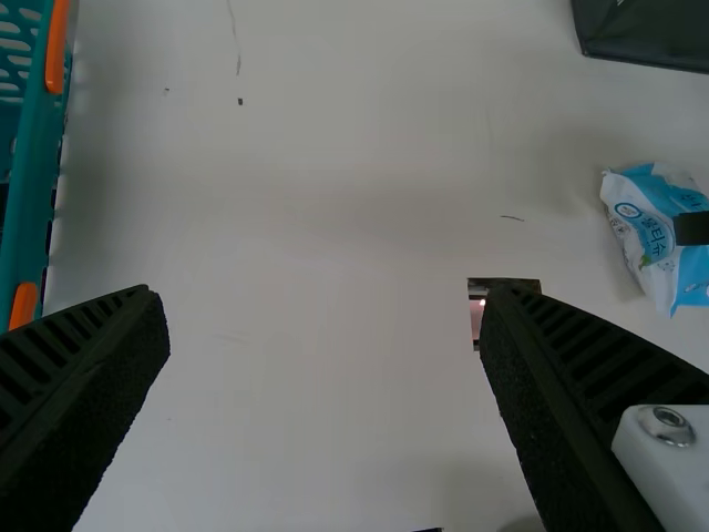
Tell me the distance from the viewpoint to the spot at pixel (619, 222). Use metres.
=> Maybe 0.402 m.
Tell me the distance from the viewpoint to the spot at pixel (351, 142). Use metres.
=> Maybe 0.373 m.
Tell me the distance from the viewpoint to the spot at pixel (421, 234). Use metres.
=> Maybe 0.365 m.
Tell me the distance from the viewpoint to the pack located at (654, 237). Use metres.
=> Maybe 0.365 m.
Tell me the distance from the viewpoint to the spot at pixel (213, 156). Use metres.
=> Maybe 0.343 m.
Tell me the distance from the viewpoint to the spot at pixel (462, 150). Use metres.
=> Maybe 0.396 m.
